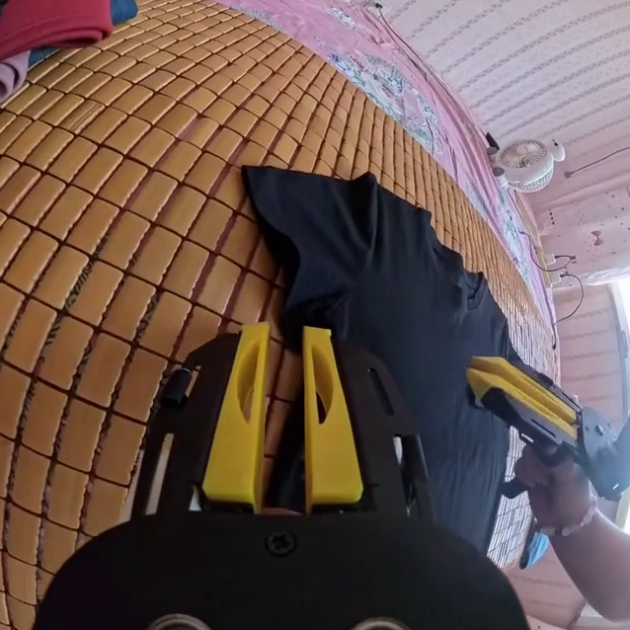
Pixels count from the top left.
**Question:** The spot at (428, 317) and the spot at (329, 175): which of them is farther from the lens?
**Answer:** the spot at (428, 317)

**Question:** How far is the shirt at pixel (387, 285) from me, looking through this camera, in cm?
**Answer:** about 28.3 centimetres

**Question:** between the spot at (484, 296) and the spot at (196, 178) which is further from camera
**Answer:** the spot at (484, 296)

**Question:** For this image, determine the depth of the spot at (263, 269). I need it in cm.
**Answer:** about 20.1 centimetres

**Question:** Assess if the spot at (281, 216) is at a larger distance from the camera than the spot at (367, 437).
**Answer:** yes

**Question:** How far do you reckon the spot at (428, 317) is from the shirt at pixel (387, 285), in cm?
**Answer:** about 7.8 centimetres

